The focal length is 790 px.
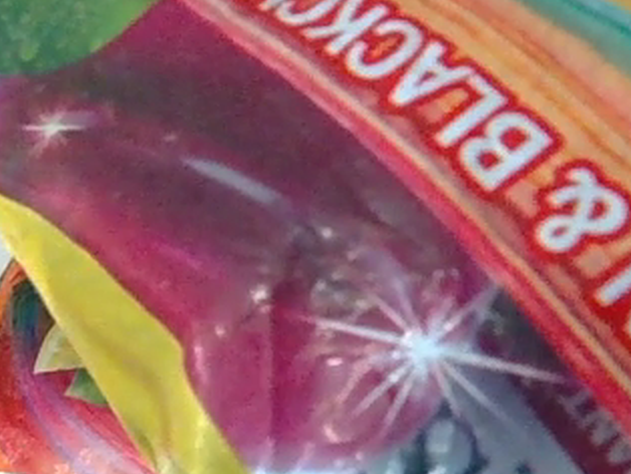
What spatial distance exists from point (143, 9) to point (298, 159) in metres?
0.03

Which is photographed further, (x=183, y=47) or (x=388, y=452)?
(x=183, y=47)

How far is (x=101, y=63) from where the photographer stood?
7.8 cm

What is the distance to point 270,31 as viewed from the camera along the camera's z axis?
75 millimetres

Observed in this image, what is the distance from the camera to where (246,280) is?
6.3cm

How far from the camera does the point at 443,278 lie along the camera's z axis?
0.06 m

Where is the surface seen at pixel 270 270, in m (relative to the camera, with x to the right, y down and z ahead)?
(-0.004, 0.003, 0.063)

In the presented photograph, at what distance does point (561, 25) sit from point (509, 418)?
3.8 centimetres

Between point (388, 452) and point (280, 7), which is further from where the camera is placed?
point (280, 7)

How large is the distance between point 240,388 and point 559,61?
3.9 centimetres

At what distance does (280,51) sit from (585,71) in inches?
1.08

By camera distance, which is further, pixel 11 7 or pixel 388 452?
pixel 11 7

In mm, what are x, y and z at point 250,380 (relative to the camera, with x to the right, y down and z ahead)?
(-5, 11, 60)

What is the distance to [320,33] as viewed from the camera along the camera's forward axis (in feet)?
0.24

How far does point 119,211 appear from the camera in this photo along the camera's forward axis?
7.0 centimetres

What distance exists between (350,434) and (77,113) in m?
0.04

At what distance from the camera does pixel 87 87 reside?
77 millimetres

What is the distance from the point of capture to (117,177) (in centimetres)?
7.2

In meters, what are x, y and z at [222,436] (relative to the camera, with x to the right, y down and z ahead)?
(-0.007, 0.015, 0.059)

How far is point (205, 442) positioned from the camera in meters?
0.06
